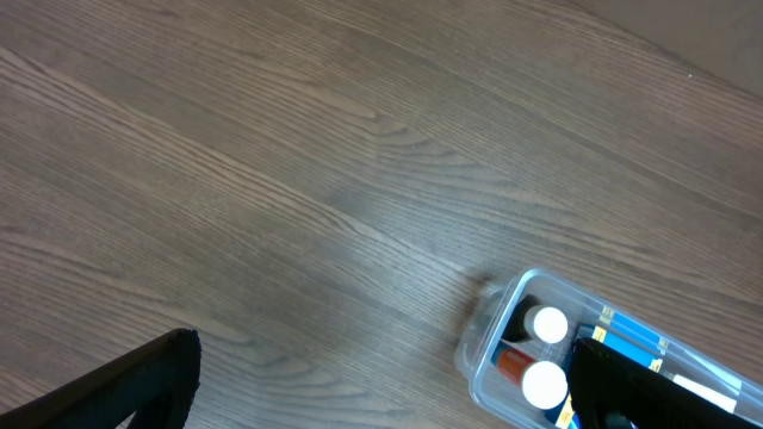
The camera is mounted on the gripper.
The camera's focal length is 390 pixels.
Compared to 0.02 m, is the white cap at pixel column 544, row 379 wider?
Yes.
